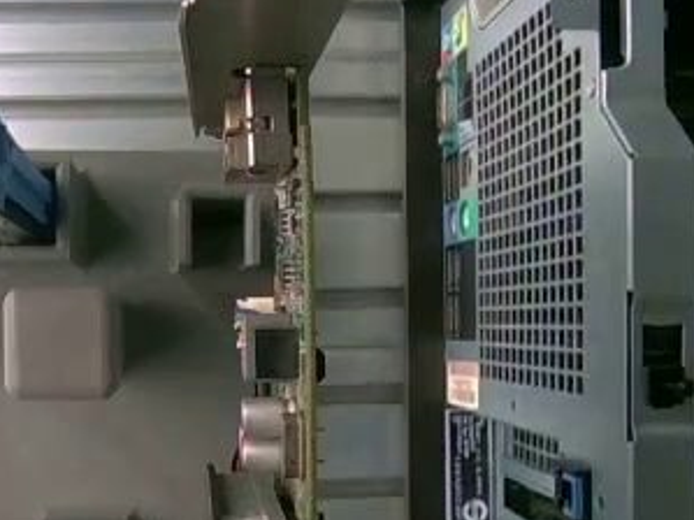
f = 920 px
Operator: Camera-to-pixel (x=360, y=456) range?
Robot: 38.0 cm
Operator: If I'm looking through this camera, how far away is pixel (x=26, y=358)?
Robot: 22.2 cm
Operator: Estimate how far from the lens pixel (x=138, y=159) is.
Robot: 36.9 cm
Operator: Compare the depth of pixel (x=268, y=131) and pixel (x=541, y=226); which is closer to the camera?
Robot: pixel (x=268, y=131)
